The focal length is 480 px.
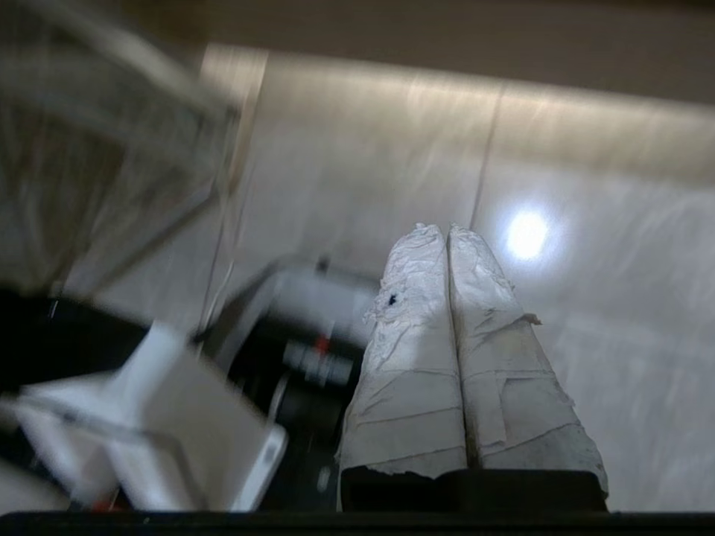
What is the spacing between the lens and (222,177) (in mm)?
1155

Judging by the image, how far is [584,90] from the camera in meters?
0.743

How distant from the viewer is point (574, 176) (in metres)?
0.934

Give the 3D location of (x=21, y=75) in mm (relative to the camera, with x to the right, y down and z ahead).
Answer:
(-893, -515, 1382)

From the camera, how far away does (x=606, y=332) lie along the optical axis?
91.7cm

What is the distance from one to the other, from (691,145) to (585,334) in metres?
0.426

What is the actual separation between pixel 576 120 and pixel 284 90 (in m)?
0.656

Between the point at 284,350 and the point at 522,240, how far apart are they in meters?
0.520

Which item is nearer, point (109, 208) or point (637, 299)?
point (637, 299)

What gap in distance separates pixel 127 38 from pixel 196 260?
0.485 m

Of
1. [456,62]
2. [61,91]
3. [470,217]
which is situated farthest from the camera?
[61,91]

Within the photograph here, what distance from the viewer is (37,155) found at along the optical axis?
1336 mm

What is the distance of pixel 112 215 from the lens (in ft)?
4.068

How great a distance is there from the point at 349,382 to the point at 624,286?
568 millimetres

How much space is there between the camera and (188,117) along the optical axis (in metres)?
1.201

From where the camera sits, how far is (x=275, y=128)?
115.0cm

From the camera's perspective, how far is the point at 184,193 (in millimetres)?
1181

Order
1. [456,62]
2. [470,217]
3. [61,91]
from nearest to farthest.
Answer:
[456,62]
[470,217]
[61,91]

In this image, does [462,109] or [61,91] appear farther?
[61,91]

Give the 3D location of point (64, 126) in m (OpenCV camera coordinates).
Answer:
(-0.747, -0.362, 1.315)

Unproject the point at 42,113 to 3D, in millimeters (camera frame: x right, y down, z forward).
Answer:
(-819, -404, 1344)

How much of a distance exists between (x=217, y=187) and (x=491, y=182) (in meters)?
0.621

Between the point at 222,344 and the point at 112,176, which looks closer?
the point at 222,344
